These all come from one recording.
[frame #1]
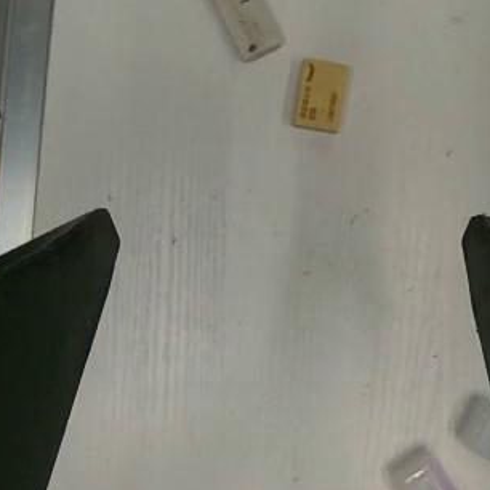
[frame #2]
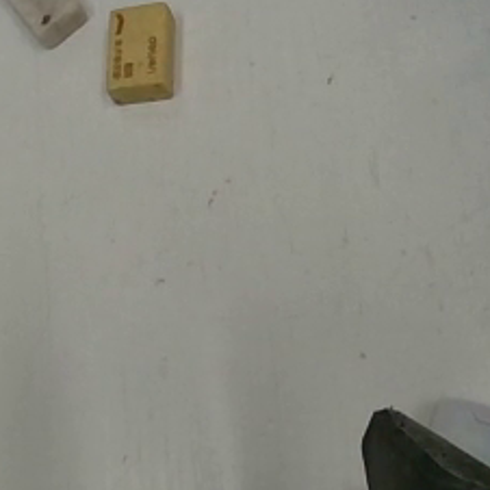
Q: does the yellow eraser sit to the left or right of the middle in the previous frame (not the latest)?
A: right
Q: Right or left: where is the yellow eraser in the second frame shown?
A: left
